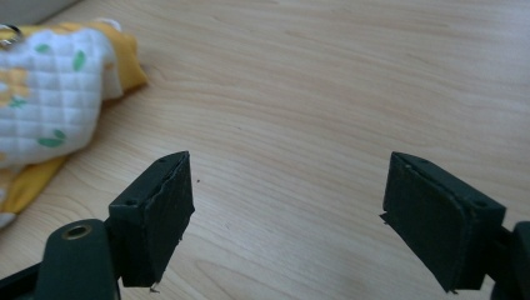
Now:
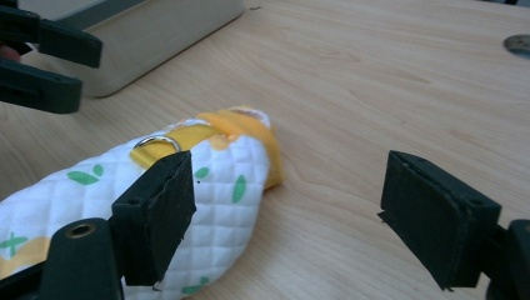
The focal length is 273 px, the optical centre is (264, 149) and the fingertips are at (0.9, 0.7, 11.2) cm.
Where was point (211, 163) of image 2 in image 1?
[51, 41]
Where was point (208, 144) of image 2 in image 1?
[50, 31]
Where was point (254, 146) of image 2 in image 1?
[94, 34]
